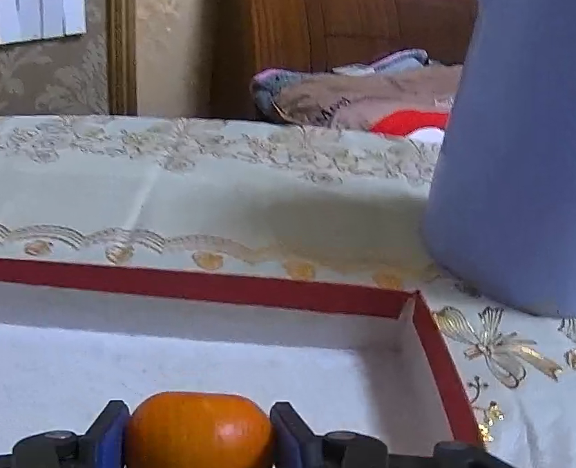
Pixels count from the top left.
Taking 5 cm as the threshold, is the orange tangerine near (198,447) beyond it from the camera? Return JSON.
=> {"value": true}
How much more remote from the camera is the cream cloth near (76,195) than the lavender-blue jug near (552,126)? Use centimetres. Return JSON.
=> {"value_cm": 9.0}
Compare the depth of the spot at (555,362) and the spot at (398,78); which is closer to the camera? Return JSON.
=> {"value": "spot at (555,362)"}
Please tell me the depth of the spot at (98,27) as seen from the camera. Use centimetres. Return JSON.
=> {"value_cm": 89.5}
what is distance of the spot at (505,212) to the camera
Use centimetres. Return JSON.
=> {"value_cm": 29.4}
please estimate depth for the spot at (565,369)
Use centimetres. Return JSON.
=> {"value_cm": 25.0}
